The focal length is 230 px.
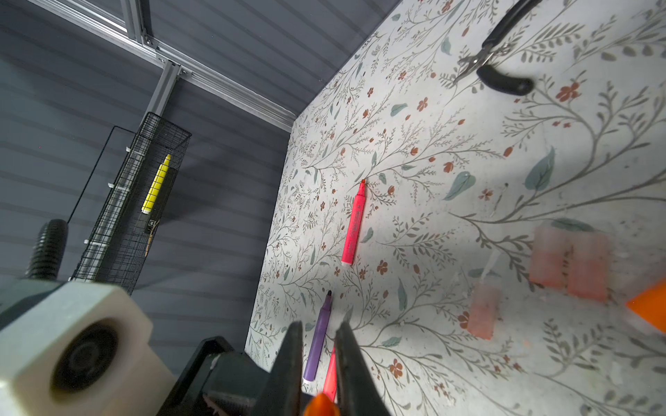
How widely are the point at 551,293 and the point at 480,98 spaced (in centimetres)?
17.4

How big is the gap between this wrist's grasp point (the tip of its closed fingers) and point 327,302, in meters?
0.26

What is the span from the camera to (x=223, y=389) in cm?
11.0

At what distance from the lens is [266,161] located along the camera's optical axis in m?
0.78

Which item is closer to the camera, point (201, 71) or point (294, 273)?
point (294, 273)

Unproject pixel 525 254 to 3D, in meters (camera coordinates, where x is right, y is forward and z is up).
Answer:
(0.150, 0.171, -0.035)

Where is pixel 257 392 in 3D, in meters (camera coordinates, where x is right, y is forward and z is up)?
(-0.029, 0.105, -0.080)

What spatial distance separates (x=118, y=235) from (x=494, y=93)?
2.417 ft

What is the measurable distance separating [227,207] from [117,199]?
0.25 meters

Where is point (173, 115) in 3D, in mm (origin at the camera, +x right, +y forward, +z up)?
(-416, 657, 231)

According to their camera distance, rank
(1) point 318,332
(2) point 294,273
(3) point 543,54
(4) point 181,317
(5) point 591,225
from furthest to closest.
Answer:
(4) point 181,317 > (2) point 294,273 > (1) point 318,332 > (3) point 543,54 > (5) point 591,225

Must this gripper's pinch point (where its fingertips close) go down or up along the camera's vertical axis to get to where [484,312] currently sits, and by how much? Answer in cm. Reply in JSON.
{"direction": "down", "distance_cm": 2.8}

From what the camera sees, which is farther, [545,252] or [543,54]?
[543,54]

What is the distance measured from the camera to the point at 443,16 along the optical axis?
310mm

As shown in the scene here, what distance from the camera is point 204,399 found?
0.11 m

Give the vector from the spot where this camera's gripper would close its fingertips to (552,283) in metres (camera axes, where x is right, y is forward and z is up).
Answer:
(0.148, 0.053, 0.003)

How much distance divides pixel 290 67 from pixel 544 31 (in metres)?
0.57

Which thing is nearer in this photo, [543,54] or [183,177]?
[543,54]

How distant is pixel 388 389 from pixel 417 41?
0.42 m

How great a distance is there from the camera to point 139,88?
0.62 meters

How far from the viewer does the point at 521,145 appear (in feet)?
0.63

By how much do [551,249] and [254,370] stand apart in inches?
7.55

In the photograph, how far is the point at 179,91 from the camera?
0.68 metres

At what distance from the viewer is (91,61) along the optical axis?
1.900ft

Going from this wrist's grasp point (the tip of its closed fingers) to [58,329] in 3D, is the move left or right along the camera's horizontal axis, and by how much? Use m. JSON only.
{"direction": "left", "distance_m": 0.071}

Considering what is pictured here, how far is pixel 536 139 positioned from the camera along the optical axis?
184 mm

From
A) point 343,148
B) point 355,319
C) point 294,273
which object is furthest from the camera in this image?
point 294,273
